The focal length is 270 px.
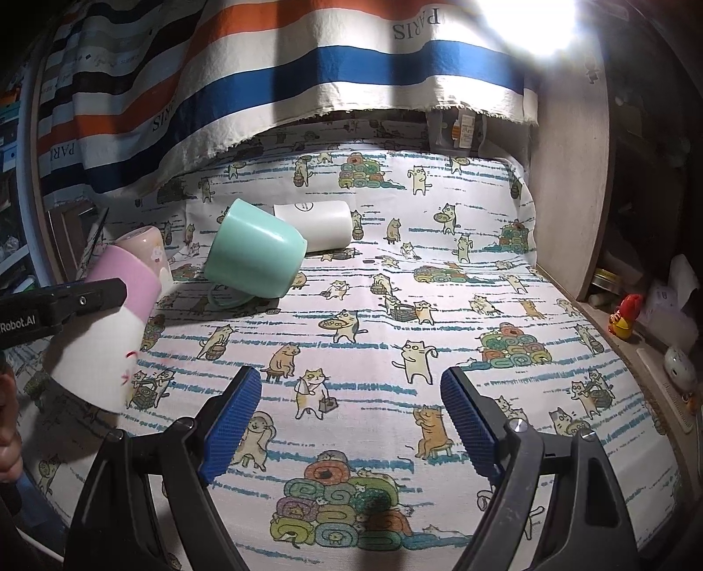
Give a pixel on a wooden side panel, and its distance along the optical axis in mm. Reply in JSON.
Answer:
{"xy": [567, 185], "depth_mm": 270}

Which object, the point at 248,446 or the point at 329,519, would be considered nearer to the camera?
the point at 329,519

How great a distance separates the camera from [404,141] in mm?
487

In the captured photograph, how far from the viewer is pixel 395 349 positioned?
22.4cm

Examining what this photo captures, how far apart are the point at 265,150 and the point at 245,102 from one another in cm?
19.6

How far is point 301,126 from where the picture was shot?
20.04 inches

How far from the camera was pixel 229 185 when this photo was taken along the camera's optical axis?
1.412 ft

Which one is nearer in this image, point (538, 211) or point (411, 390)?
point (411, 390)

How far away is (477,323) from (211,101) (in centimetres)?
44.9

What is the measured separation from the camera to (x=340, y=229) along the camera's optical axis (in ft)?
1.25

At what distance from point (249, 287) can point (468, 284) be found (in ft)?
0.84

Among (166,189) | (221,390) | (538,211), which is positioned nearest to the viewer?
(221,390)

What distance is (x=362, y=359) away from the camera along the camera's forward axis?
21.2cm

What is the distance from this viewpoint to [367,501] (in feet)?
0.38

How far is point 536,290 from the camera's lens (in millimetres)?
304

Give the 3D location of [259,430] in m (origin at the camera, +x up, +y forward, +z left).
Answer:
(-0.089, 0.156, 0.062)

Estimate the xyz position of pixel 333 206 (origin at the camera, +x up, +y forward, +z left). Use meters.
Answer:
(0.132, 0.379, 0.027)

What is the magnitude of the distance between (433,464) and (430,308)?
0.17 m
